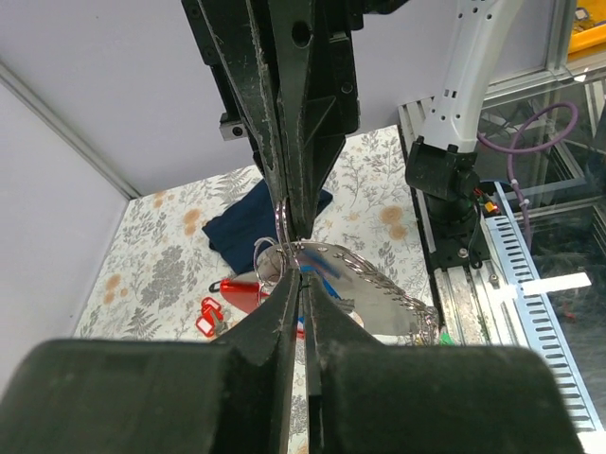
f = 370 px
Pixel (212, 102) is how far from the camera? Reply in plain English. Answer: About 797 mm.
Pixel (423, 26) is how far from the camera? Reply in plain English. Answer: About 670 mm.
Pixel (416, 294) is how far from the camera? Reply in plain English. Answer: About 533 mm.
